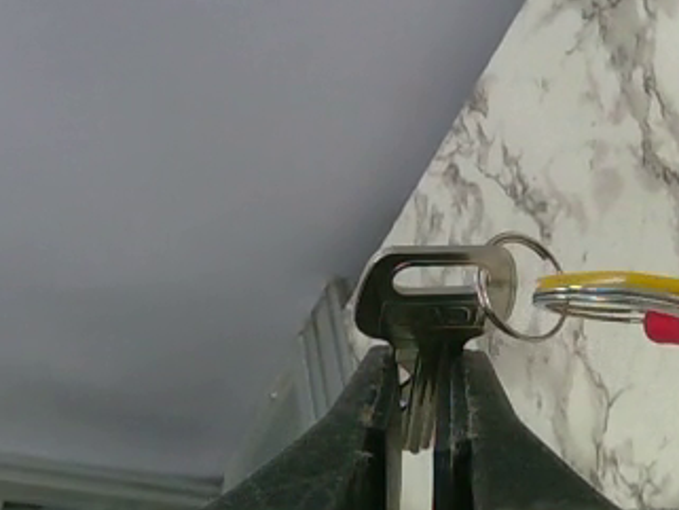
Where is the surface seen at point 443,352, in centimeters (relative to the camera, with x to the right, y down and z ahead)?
(1.7, 1.6, 13.2)

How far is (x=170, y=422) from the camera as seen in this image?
83.9cm

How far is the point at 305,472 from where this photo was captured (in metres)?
0.09

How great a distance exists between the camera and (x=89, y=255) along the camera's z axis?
0.71 metres

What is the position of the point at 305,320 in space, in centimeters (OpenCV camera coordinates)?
(-2.9, 6.1, 78.6)

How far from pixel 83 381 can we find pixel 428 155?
37.8cm

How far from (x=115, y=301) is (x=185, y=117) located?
18.9 cm

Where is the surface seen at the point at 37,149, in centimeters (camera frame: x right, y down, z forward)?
(-22.1, -7.8, 65.4)

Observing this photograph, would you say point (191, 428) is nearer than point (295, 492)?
No

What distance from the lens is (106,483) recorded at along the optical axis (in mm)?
835

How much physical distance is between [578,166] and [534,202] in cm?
4.3

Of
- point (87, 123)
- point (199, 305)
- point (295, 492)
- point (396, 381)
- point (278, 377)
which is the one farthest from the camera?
point (278, 377)

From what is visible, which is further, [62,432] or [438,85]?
[62,432]

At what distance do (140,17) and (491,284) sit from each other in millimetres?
525

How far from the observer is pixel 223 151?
670 mm

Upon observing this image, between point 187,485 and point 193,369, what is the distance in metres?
0.14

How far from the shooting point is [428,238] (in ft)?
1.99

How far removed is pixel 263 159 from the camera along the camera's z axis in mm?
678

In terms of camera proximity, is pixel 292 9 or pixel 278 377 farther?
pixel 278 377

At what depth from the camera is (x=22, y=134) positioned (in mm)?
646

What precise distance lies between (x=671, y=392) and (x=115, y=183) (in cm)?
47.3

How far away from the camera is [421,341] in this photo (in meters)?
0.13

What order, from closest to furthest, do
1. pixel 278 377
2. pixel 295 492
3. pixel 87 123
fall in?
pixel 295 492, pixel 87 123, pixel 278 377
